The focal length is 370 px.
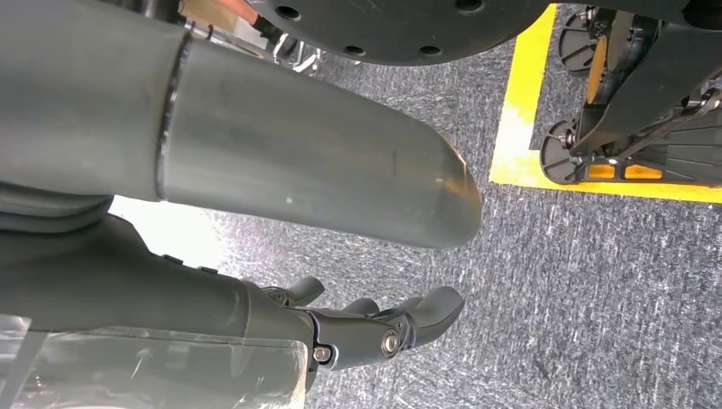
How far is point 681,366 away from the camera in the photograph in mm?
353

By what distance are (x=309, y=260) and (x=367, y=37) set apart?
27.67 inches

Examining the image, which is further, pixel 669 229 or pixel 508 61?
pixel 508 61

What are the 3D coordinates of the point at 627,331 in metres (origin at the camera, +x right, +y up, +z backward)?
(0.284, -0.130, -0.385)

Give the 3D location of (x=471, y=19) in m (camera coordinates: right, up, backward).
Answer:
(0.035, 0.059, -0.113)

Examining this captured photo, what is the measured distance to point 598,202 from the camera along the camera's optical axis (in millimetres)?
416

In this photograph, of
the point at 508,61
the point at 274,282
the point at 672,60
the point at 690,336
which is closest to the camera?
the point at 672,60

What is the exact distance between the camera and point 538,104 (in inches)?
18.89

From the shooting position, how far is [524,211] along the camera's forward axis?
1.566 ft

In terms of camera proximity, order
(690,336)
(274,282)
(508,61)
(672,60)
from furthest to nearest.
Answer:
(274,282)
(508,61)
(690,336)
(672,60)

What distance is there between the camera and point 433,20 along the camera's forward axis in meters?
0.12

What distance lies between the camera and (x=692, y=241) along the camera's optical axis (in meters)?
0.36

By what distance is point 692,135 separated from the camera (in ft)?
1.14

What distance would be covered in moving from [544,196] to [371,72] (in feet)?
1.39

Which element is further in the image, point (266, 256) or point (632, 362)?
point (266, 256)

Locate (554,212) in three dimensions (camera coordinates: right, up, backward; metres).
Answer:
(0.241, -0.004, -0.450)

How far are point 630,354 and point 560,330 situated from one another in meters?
0.07

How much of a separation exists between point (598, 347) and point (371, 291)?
0.35 metres

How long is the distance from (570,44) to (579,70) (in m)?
0.04

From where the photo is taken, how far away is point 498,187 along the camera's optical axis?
1.666ft

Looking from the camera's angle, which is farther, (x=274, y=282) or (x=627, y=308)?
(x=274, y=282)

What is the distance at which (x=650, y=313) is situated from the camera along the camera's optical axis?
0.37m

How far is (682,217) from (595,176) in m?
0.09
